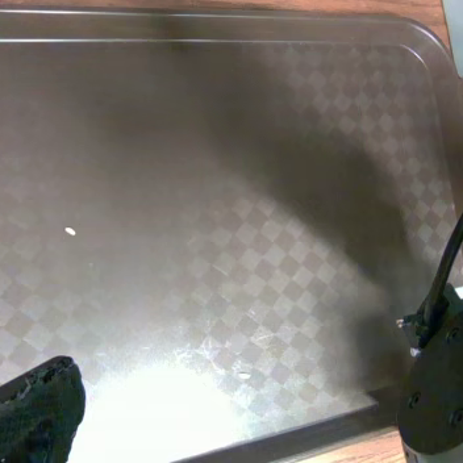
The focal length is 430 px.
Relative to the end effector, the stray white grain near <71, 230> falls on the left.
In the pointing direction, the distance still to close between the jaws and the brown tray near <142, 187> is eighteen centimetres.
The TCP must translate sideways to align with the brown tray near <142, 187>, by nine centimetres left.
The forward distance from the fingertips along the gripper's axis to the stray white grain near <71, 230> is sixteen centimetres.
